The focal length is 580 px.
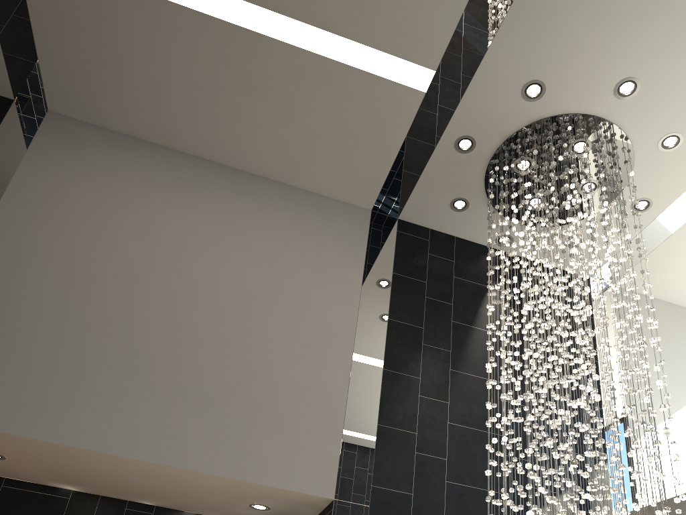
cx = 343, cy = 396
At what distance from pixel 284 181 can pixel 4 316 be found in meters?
2.89

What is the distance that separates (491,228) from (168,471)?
361cm

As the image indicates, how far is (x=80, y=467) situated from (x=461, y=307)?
12.5 ft

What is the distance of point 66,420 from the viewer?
4.29 m

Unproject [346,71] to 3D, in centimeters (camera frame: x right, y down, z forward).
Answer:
(3, -266, 473)

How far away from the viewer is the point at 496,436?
5.31 metres

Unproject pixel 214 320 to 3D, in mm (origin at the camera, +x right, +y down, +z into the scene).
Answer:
(-1108, -658, 4988)

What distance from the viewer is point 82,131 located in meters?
5.42

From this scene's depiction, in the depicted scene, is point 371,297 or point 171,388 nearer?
point 171,388

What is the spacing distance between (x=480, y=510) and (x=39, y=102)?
5.45 m

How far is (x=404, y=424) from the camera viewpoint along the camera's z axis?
5.09 meters

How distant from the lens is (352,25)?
440 centimetres

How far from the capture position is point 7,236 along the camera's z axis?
4.77 meters

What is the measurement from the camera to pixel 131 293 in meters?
4.87

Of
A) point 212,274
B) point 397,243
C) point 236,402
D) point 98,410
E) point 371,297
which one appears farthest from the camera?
point 397,243

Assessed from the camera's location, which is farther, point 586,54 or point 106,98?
point 106,98

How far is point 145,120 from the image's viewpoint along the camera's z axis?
5.39m

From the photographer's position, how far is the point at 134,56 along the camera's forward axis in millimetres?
4838

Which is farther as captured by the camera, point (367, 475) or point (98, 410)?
point (367, 475)

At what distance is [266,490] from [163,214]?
2.72 meters

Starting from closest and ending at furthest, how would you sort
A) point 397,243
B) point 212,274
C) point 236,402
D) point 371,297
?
point 236,402 < point 212,274 < point 371,297 < point 397,243

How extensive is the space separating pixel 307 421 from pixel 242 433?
0.56 meters

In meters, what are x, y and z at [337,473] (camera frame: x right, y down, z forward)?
(-0.04, 0.63, 4.72)
